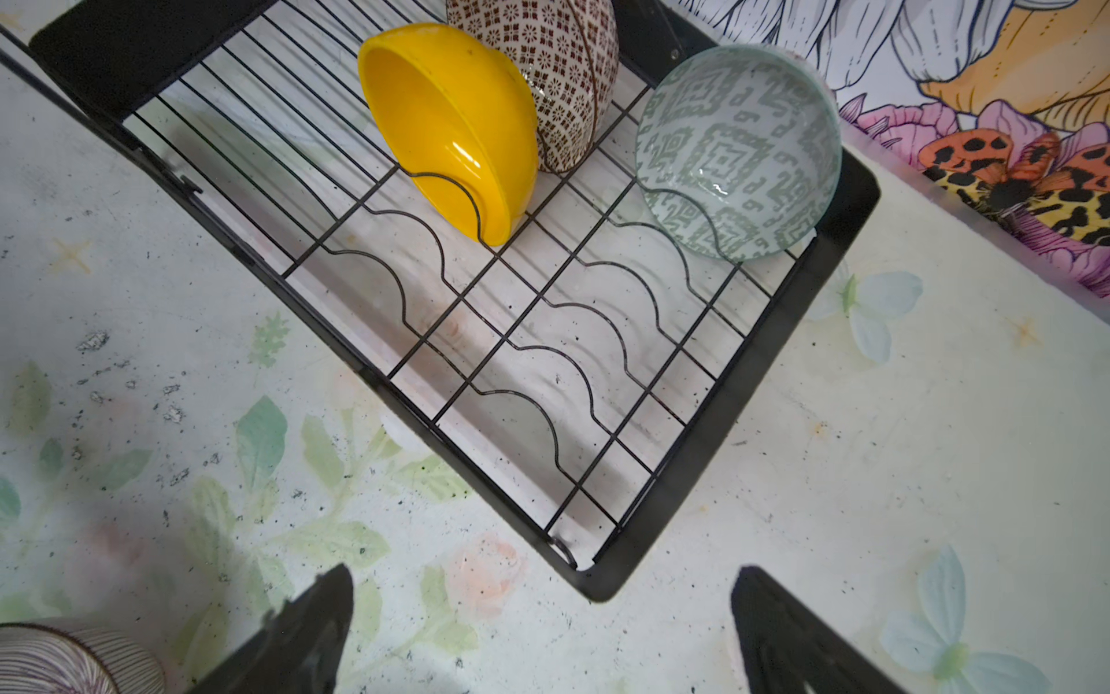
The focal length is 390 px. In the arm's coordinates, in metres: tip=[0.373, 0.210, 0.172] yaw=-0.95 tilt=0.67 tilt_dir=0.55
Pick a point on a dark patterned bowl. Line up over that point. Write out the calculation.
Dark patterned bowl: pixel (559, 79)
Where the gripper would land: (524, 505)
Offset right in the picture ≈ 0.015 m
Offset up in the picture ≈ 0.215 m
Picture right, in the arm's axes = (cos(yaw), sin(yaw)) = (cos(-0.95), sin(-0.95)) = (0.582, -0.813)
Picture up, in the arm's axes = (-sin(yaw), cos(yaw)) = (0.813, 0.582)
Move = offset right · picture right + offset up · picture up = 0.015 · (0.582, -0.813) + 0.215 · (0.813, 0.582) = (0.184, 0.113) m
New position = tip + move = (0.373, 0.210) + (0.184, 0.113) = (0.557, 0.323) m
Distance to move = √(0.184² + 0.113²) = 0.216 m
Lined up before moving (within 0.02 m)? 0.216 ≥ 0.02, so no
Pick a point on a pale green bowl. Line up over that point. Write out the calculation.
Pale green bowl: pixel (739, 155)
Where the gripper would land: (524, 505)
Offset right in the picture ≈ 0.141 m
Offset up in the picture ≈ 0.215 m
Picture right, in the arm's axes = (cos(yaw), sin(yaw)) = (cos(-0.95), sin(-0.95)) = (0.582, -0.813)
Picture up, in the arm's axes = (-sin(yaw), cos(yaw)) = (0.813, 0.582)
Move = offset right · picture right + offset up · picture up = 0.141 · (0.582, -0.813) + 0.215 · (0.813, 0.582) = (0.257, 0.010) m
New position = tip + move = (0.373, 0.210) + (0.257, 0.010) = (0.630, 0.220) m
Distance to move = √(0.257² + 0.010²) = 0.257 m
Lined up before moving (within 0.02 m)? 0.257 ≥ 0.02, so no
